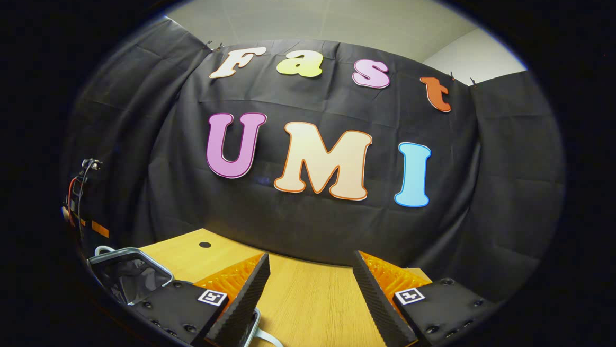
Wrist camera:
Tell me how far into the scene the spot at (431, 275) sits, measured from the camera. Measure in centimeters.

61.0 centimeters

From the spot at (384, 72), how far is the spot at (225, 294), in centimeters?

105.5 centimeters

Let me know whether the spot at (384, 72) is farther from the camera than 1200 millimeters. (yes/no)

No

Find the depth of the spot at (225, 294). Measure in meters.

0.069 meters

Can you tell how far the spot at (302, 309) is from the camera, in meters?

0.338 meters

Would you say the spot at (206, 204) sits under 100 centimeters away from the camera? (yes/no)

Yes

